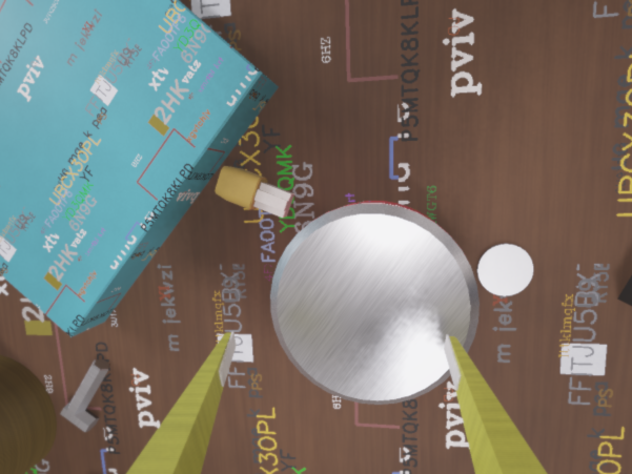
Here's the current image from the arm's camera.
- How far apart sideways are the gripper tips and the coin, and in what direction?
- Right: 0.074 m.
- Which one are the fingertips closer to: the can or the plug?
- The can.
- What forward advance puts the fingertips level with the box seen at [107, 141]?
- About 0.065 m.
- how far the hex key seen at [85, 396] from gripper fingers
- About 0.163 m.
